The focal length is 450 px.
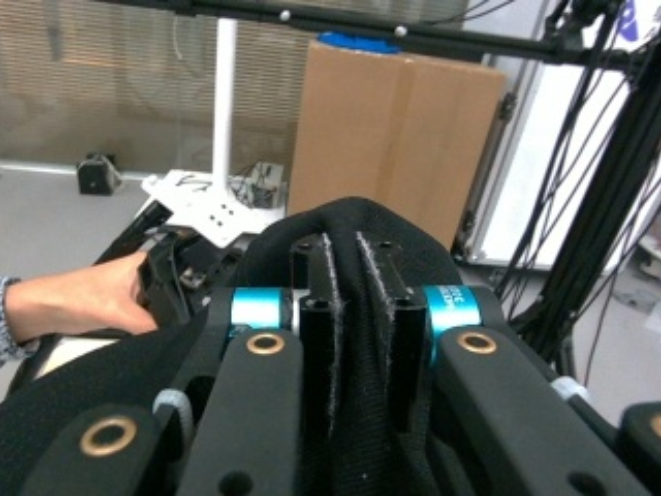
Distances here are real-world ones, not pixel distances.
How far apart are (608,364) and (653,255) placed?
1.041 meters

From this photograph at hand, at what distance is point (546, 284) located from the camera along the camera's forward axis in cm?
135.3

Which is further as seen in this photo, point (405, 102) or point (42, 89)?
point (42, 89)

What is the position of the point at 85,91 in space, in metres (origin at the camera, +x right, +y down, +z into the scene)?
(-1.250, -0.797, 2.192)

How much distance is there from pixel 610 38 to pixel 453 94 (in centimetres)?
71.2

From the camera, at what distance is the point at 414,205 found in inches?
75.59

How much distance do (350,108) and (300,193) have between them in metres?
0.397

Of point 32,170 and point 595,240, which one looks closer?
point 595,240

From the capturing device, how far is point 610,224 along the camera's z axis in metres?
1.208

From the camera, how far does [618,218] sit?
1200 millimetres

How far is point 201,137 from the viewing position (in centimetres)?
235.3

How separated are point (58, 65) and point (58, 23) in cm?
19.2

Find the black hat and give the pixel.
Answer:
(354, 238)

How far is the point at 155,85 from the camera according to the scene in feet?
7.217

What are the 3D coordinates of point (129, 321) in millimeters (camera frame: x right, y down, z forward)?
(-153, 56, 329)

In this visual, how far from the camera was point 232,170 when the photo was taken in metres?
2.400

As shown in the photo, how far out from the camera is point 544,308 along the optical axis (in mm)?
1340

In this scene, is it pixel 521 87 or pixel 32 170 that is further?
pixel 32 170
